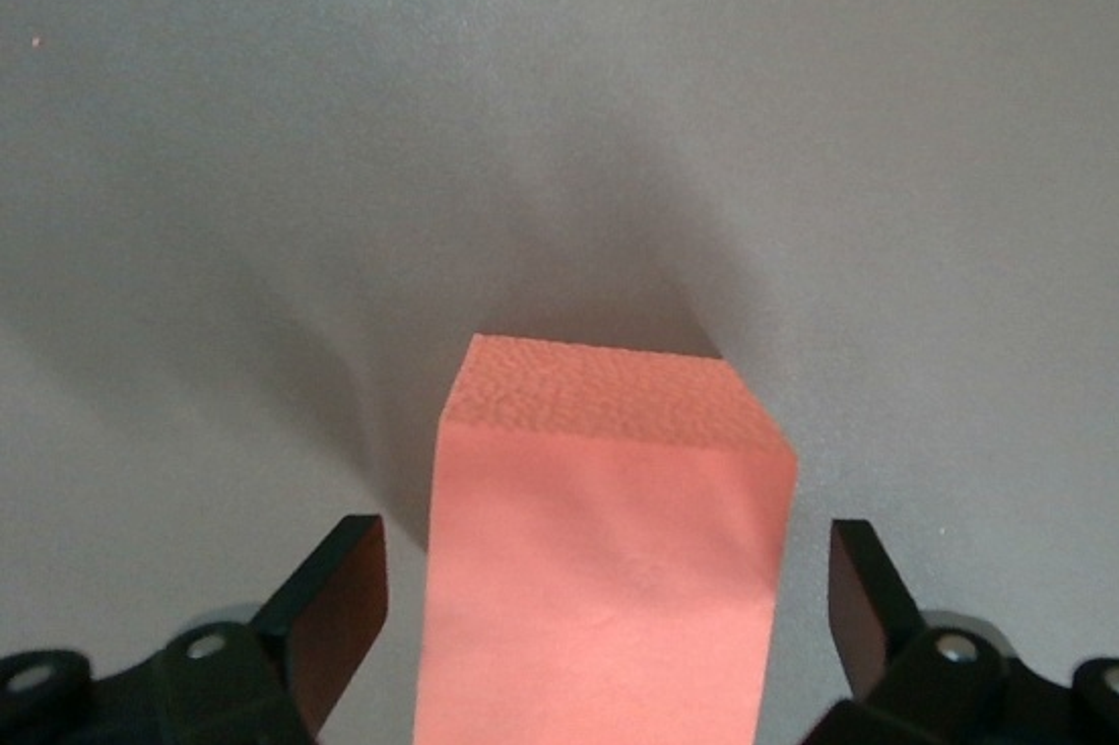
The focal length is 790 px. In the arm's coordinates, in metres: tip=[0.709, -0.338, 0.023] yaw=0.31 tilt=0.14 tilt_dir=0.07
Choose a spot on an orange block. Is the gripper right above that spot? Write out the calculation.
Orange block: at (608, 565)
Where the gripper would land: (607, 565)
Gap right in the image ≈ -0.001 m
Gap up in the image ≈ 0.017 m
Image right, in the arm's axes = (cos(yaw), sin(yaw)) = (cos(0.31), sin(0.31)) = (0.952, 0.305)
Image up, in the arm's axes = (-sin(yaw), cos(yaw)) = (-0.305, 0.952)
Move = gap right · image right + gap up · image up = -0.001 · (0.952, 0.305) + 0.017 · (-0.305, 0.952) = (-0.006, 0.016) m
New position = tip + move = (0.709, -0.338) + (-0.006, 0.016) = (0.703, -0.322) m
Distance to move = √((-0.006)² + 0.016²) = 0.017 m
Lined up (within 0.02 m)? 0.017 < 0.02, so yes
